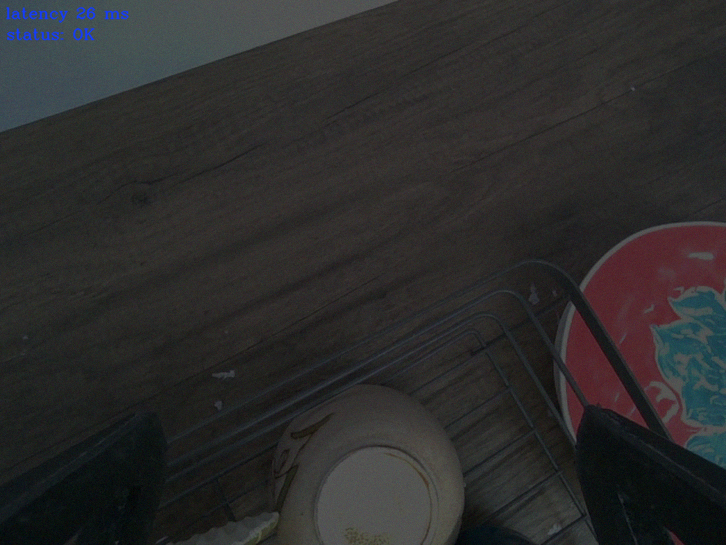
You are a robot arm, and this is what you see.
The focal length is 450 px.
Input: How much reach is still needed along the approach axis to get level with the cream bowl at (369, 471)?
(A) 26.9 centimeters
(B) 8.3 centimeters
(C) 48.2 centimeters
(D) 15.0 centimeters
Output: B
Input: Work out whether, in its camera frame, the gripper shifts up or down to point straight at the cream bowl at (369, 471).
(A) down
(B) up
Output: A
